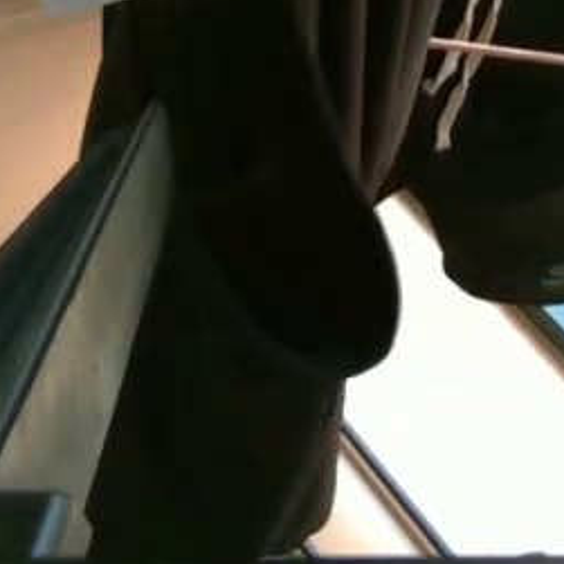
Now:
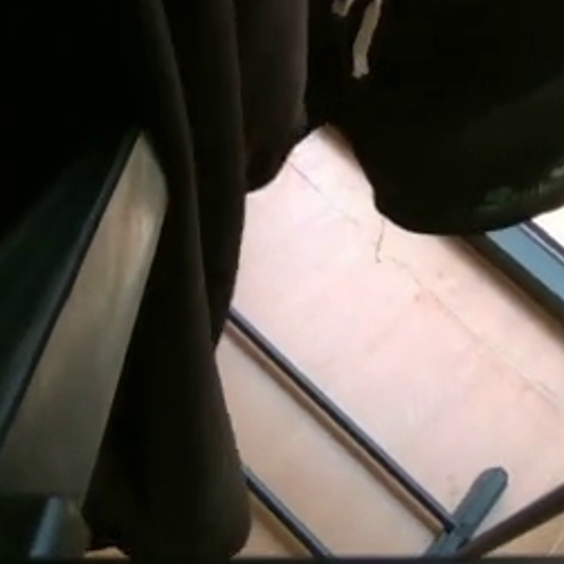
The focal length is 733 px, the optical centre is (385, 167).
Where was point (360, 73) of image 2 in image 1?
[442, 146]
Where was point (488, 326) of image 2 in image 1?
[541, 405]
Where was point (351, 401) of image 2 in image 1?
[398, 463]
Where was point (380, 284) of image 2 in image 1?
[437, 350]
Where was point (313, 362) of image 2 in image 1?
[364, 420]
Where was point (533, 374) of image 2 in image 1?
out of view
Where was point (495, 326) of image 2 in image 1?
[548, 406]
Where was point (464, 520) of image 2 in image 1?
out of view
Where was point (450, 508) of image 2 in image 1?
out of view
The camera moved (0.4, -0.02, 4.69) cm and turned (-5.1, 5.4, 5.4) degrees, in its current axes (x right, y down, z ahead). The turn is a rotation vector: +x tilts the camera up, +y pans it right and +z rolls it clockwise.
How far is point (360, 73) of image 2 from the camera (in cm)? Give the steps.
In image 1: (442, 146)
Lens distortion: small
Without the rotation = (442, 146) rotated by (5.1, -5.4, -5.4) degrees = (368, 79)
Shift in x = 368 − 360 = 8 px, too small to triangulate
Estimated depth ≈ 54.0 cm
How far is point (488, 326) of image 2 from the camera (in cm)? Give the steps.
In image 1: (541, 405)
Lens distortion: small
Without the rotation = (541, 405) rotated by (5.1, -5.4, -5.4) degrees = (485, 320)
Shift in y = 320 − 326 = -6 px, too small to triangulate
Estimated depth ≈ 139.1 cm
